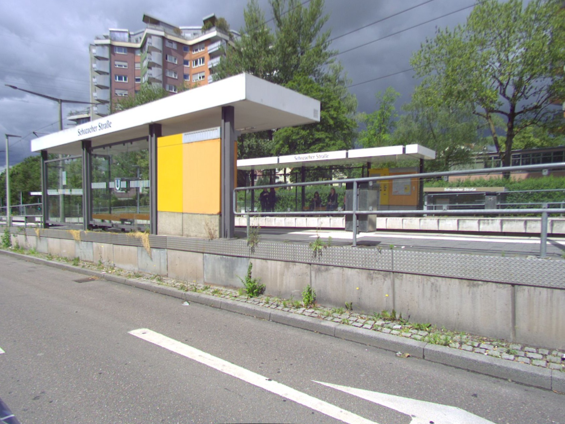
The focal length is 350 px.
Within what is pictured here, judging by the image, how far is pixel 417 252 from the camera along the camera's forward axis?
165 inches

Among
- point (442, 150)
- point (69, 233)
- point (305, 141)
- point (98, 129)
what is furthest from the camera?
point (305, 141)

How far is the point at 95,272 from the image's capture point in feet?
26.8

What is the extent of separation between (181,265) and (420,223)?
9059mm

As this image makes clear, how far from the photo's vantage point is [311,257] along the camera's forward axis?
5057 mm

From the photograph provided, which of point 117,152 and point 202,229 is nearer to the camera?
point 202,229

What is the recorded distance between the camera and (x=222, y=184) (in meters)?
6.28

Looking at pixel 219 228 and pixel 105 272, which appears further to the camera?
pixel 105 272

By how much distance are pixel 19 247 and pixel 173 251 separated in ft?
35.1

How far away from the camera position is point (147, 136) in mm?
9154

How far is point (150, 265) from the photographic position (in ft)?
25.0

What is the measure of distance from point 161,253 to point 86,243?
3854 millimetres

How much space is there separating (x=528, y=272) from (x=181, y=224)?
220 inches

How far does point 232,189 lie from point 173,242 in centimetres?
191

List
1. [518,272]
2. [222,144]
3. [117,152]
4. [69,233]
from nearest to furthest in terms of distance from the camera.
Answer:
1. [518,272]
2. [222,144]
3. [69,233]
4. [117,152]

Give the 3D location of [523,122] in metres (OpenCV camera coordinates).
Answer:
(16.73, -6.10, 25.84)

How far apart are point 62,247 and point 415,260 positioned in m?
10.8

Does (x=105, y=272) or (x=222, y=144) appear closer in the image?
(x=222, y=144)

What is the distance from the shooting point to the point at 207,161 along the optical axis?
6.49 m

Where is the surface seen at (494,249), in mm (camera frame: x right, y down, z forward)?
(2326, 398, 4058)

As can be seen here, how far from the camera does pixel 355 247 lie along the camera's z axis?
15.2 ft

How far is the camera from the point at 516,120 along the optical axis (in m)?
26.1

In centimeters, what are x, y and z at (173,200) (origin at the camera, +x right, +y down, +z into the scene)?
(-225, -24, 714)
